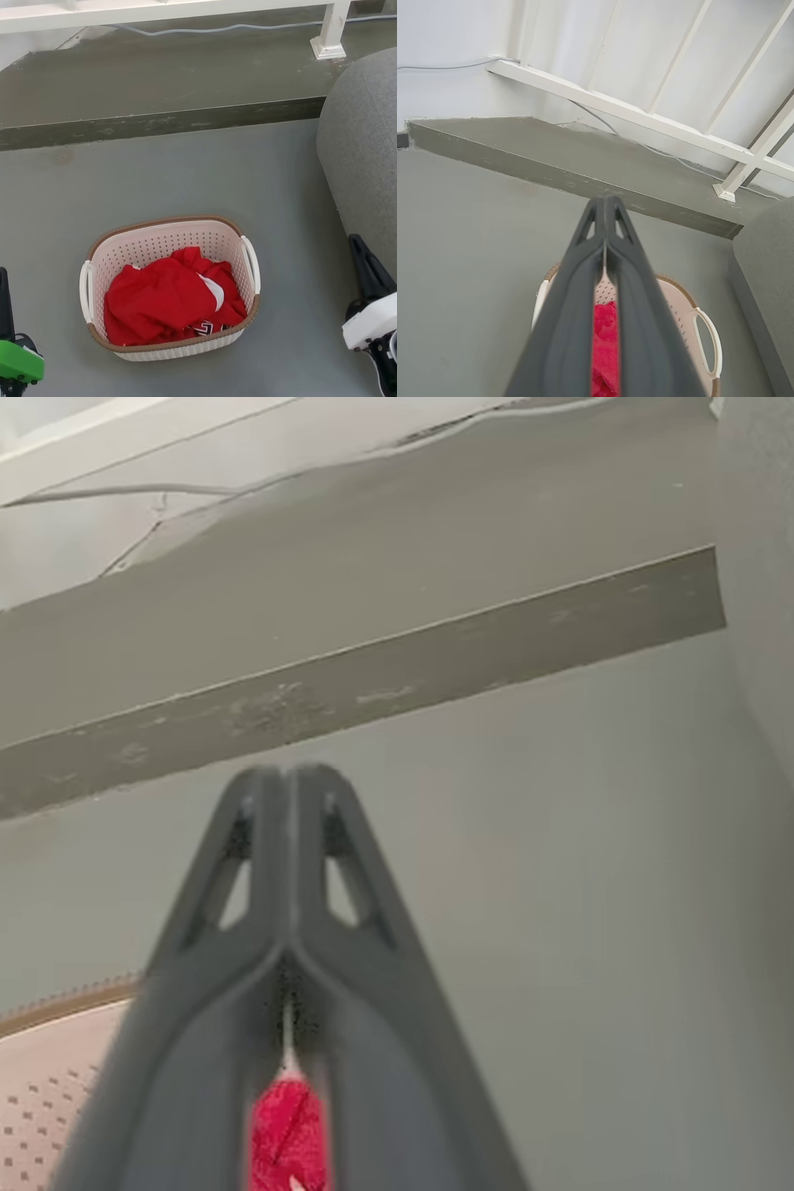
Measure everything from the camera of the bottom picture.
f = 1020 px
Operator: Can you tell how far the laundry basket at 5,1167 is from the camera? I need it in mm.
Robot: 533mm
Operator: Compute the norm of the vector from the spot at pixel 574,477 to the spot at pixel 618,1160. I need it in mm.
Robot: 526mm
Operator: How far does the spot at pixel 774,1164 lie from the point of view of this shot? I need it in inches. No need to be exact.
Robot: 19in
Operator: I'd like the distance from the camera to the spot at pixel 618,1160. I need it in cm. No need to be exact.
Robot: 51cm
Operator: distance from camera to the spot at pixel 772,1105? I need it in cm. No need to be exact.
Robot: 51cm
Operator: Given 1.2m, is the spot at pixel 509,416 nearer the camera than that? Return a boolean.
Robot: True
